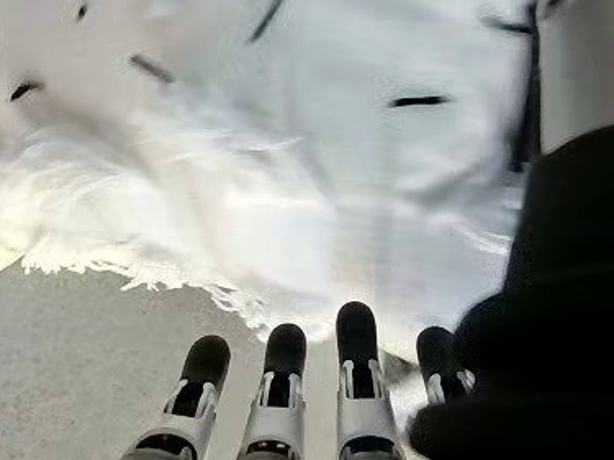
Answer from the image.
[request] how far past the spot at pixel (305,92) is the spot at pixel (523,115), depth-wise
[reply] 0.038 m.
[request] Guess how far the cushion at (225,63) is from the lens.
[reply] 0.191 m.
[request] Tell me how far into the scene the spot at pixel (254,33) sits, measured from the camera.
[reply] 0.189 m.
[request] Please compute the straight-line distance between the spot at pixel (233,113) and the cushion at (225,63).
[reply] 0.019 m.
